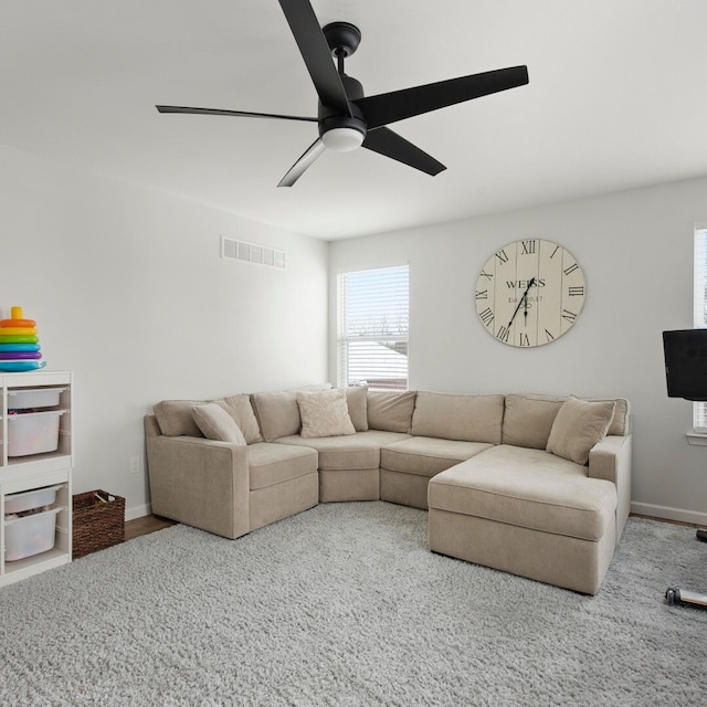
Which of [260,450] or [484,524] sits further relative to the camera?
[260,450]

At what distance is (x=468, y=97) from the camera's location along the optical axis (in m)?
1.76

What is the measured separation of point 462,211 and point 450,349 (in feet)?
4.09

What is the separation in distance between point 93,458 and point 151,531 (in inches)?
25.0

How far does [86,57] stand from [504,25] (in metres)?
1.69

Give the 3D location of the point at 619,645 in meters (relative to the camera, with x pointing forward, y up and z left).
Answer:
(2.03, -1.19, -1.08)

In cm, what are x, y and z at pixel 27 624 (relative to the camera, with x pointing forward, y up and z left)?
(219, -119, 143)

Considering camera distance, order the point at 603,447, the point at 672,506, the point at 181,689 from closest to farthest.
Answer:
the point at 181,689 → the point at 603,447 → the point at 672,506

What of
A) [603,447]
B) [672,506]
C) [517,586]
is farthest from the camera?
[672,506]

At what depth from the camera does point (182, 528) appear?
335cm

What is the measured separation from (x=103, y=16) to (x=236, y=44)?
0.48m

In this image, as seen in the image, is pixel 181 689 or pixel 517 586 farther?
pixel 517 586

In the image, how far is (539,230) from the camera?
13.7ft

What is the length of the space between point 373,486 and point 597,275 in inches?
94.8

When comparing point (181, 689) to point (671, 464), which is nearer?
point (181, 689)

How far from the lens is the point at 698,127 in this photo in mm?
2727

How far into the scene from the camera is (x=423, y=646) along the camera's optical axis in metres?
2.03

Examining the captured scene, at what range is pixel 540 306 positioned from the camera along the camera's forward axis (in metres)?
4.16

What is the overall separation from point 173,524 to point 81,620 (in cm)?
126

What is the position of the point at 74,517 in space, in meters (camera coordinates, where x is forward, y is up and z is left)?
(2.92, -0.96, 1.63)

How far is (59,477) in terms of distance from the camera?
2824mm

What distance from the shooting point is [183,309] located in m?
3.97

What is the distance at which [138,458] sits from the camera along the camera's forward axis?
3.66m
